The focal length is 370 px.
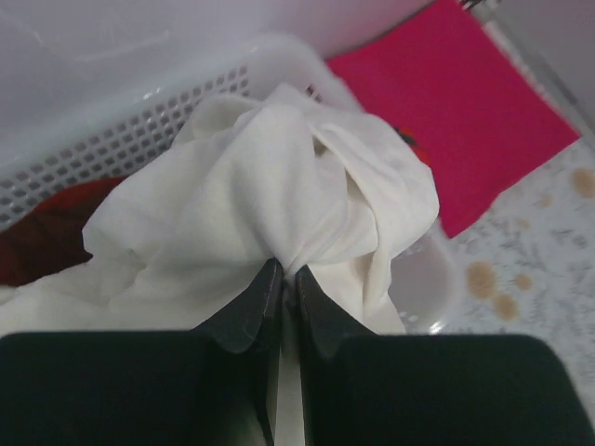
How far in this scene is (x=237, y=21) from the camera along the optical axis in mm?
262

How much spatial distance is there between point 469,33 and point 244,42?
30.8 cm

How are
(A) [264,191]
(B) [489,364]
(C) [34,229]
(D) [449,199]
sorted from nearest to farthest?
(B) [489,364], (A) [264,191], (C) [34,229], (D) [449,199]

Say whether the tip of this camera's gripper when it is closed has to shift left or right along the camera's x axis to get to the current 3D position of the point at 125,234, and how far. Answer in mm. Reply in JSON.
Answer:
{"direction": "left", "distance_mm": 64}

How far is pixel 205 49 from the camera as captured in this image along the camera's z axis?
0.267 meters

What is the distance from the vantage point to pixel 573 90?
0.478 metres

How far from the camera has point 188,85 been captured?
0.886 ft

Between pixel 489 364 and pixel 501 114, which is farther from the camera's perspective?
pixel 501 114

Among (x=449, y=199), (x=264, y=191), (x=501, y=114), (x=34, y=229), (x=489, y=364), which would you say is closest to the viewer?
(x=489, y=364)

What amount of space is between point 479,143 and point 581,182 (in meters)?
0.162

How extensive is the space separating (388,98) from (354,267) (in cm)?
31.2

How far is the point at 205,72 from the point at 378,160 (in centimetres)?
17.7

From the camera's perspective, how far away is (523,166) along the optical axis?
0.407 metres

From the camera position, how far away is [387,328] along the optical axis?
16.2 centimetres

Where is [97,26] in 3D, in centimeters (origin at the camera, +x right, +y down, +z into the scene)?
(-10.4, -10.8, 19.5)

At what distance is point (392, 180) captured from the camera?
0.154 metres

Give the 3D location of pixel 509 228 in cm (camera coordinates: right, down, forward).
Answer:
(25.3, 0.2, 41.6)

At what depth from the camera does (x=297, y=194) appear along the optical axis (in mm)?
136

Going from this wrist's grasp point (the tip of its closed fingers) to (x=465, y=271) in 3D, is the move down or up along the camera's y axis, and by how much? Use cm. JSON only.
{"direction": "down", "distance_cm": 3.1}

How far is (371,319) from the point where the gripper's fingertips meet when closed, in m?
0.043

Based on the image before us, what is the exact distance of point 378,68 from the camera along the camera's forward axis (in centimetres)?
41.6

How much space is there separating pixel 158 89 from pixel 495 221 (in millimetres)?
375

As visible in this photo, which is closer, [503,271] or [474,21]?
[503,271]

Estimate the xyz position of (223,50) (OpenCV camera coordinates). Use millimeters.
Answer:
(-51, -134, 277)

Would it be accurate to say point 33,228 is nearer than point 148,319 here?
No

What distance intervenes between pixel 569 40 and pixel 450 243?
31.2 cm

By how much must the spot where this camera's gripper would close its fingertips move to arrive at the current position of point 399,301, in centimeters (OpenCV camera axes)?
(8.9, 4.2, 14.3)
